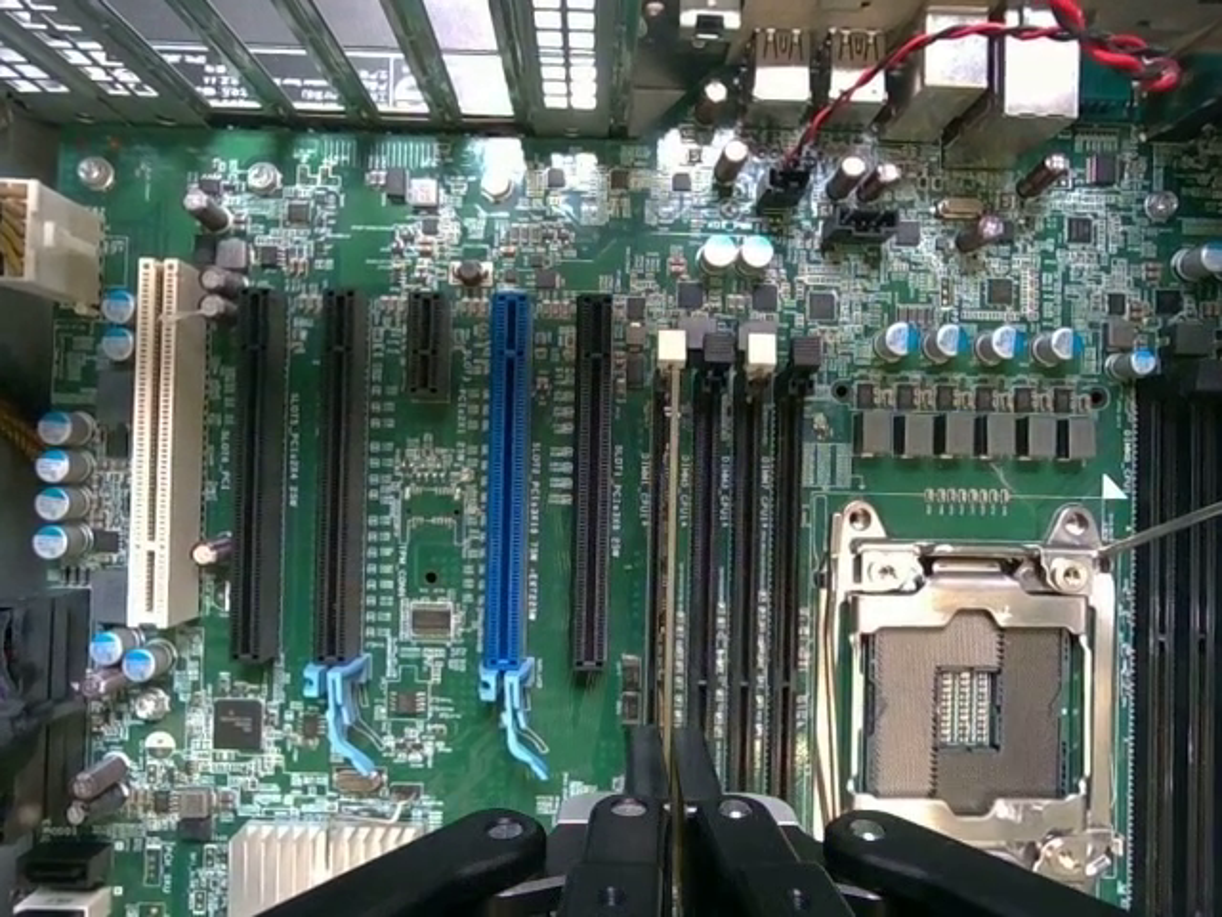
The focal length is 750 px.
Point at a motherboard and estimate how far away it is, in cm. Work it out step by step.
Location: (493, 453)
Edges: (46, 523), (1134, 510)
Size in the image = √((1134 − 46)² + (523 − 510)²) = 1088 px
Physical size ≈ 27.7 cm
Distance = focal length × physical size / size in the image = 750 × 27.7 / 1088 = 19.1 cm
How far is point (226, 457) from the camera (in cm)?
18.9
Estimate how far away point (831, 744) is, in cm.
18.9
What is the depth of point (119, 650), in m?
0.181
